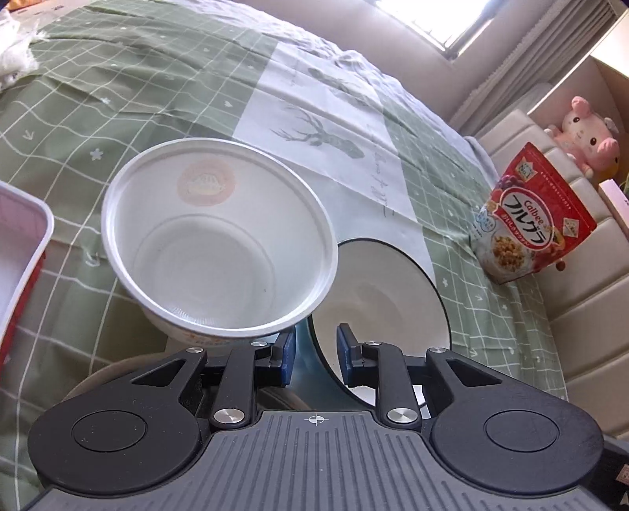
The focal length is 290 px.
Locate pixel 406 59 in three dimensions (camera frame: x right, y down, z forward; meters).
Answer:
(0.612, -1.337, 1.566)

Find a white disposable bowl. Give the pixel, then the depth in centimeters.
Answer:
(218,243), 22.4 centimeters

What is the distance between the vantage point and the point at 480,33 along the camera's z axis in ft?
4.238

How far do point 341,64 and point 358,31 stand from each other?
1.127 m

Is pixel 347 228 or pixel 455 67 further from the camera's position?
pixel 455 67

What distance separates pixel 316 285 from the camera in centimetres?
16.6

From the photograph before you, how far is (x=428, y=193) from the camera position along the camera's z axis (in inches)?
20.96

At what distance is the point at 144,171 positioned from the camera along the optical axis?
16.1 cm

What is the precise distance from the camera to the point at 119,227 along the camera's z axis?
0.139 metres

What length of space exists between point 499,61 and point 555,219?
1.796 m

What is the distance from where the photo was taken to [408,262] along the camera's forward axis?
250 mm

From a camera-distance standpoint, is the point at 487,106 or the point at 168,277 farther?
the point at 487,106

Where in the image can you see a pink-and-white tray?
(19, 251)

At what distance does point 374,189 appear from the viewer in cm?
42.7

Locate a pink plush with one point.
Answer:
(589,134)

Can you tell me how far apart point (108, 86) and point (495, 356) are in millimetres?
659

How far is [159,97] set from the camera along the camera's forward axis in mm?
297

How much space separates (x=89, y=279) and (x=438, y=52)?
2170 mm

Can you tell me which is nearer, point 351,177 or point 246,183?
point 246,183

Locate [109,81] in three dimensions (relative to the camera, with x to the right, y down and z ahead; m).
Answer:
(-0.270, -0.235, 0.262)
